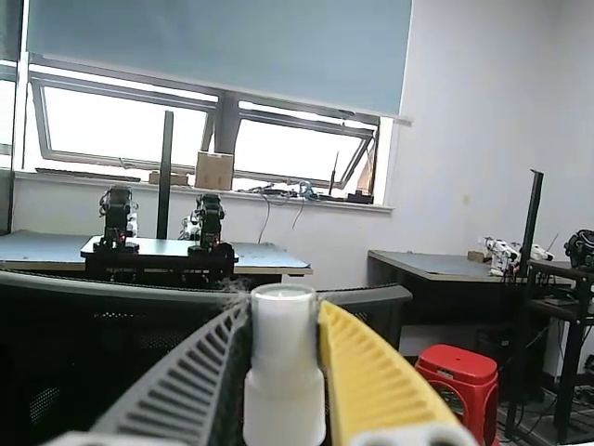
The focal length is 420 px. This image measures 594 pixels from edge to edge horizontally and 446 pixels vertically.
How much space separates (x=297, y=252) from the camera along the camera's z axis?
7.468 ft

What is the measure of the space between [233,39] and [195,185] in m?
0.736

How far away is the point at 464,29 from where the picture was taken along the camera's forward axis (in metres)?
2.479

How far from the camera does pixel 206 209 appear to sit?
3.558 ft

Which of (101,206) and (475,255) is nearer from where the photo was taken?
(101,206)

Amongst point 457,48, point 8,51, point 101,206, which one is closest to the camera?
point 101,206

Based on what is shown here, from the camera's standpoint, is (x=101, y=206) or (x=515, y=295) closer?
(x=101, y=206)

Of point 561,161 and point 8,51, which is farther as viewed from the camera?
point 561,161

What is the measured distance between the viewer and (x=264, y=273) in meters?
1.532

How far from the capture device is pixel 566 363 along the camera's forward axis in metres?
1.968

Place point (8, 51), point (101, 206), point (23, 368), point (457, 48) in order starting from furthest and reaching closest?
1. point (457, 48)
2. point (8, 51)
3. point (101, 206)
4. point (23, 368)

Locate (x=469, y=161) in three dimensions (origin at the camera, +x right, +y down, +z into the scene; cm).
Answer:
(105.5, -38.7, 258.6)

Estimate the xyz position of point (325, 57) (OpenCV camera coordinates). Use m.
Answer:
(0.145, -0.878, 2.210)

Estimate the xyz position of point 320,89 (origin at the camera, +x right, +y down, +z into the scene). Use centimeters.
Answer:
(12.2, -71.5, 223.0)

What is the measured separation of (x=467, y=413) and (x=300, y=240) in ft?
3.669

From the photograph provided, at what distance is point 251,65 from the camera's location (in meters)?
2.099

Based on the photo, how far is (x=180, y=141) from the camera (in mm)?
2147

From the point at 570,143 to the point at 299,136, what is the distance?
1.716 meters

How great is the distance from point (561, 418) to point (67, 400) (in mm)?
2266

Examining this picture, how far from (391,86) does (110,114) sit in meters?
1.484

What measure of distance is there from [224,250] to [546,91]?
255.7cm

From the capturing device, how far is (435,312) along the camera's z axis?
2.459m

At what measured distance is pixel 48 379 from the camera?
0.498 meters
